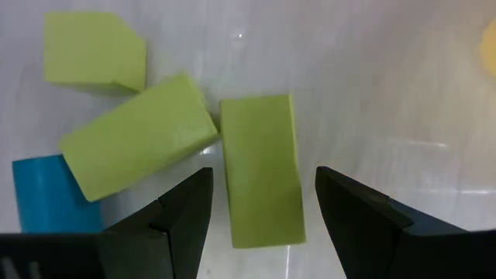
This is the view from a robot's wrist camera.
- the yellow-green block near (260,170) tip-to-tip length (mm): 63
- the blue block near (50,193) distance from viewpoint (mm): 105
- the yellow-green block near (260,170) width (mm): 30
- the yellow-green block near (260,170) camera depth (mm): 106
